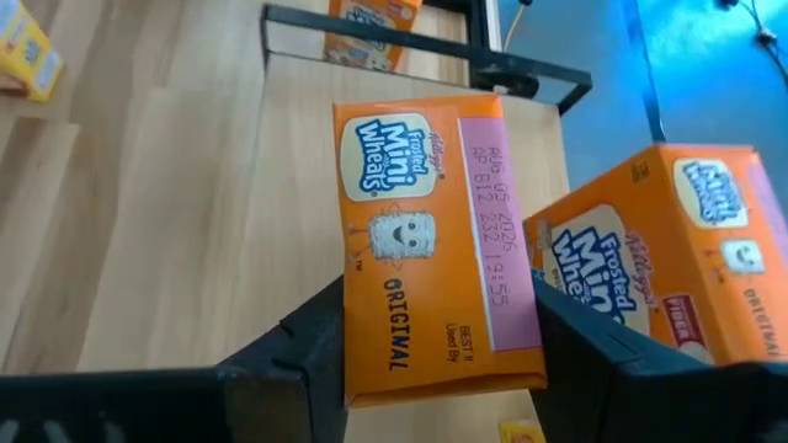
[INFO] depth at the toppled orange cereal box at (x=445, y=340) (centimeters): 8
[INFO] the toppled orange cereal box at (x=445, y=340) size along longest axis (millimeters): 65
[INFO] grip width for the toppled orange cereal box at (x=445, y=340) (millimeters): 39
